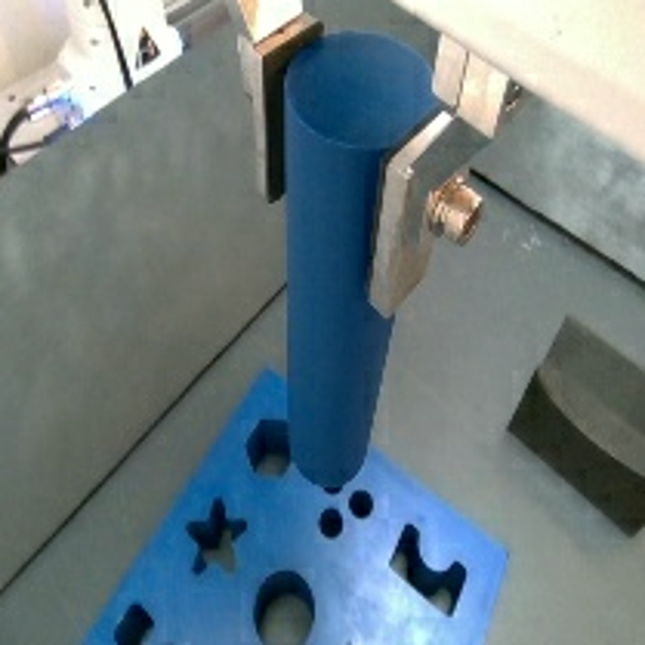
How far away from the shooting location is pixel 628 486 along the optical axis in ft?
1.300

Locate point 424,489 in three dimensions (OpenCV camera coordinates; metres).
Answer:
(0.080, 0.099, 0.384)

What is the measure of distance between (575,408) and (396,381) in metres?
0.172

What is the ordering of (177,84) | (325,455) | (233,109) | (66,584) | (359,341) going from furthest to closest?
(233,109) > (177,84) > (66,584) > (325,455) > (359,341)

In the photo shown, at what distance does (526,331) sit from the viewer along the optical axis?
0.524 metres

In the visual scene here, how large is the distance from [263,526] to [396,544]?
10.1 cm

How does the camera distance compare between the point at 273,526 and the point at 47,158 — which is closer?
the point at 273,526

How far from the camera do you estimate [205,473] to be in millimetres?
385

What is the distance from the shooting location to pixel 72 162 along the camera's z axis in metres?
0.409

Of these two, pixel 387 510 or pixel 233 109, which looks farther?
pixel 233 109

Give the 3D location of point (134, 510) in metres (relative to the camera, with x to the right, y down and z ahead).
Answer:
(-0.167, 0.125, 0.421)

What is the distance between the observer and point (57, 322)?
0.406 m

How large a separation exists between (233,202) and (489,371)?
0.967 feet

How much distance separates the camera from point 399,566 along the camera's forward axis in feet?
1.305

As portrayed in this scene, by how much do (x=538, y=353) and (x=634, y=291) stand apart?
0.471 ft

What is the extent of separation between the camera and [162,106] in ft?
1.494

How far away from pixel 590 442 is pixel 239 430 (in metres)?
0.291

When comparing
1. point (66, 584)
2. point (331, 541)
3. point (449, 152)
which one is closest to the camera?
point (449, 152)

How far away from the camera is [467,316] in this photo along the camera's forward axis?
53.3 cm

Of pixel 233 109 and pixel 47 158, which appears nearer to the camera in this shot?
pixel 47 158

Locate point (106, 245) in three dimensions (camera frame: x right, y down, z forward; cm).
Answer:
(-19.5, -5.2, 42.8)

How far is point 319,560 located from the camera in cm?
35.6

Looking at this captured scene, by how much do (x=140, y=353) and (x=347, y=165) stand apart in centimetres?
37.0
